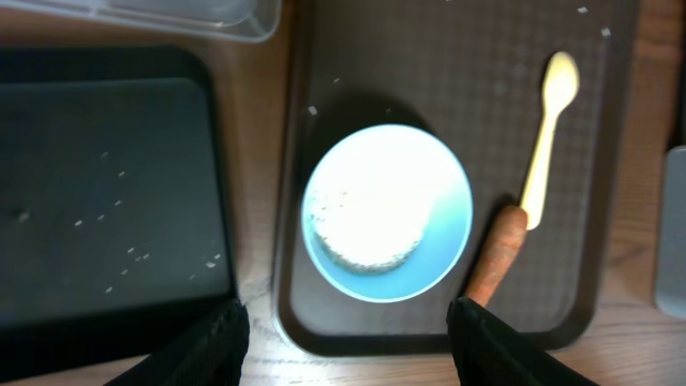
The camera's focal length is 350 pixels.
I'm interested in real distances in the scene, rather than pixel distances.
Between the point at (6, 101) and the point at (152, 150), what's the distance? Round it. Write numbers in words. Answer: Nine centimetres.
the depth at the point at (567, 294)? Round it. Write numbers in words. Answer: Thirty-three centimetres.
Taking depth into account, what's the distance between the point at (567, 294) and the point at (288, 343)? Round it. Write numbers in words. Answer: Twenty-six centimetres.
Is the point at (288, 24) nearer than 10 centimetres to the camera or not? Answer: No.
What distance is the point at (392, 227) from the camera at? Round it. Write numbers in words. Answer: Twenty-seven centimetres.
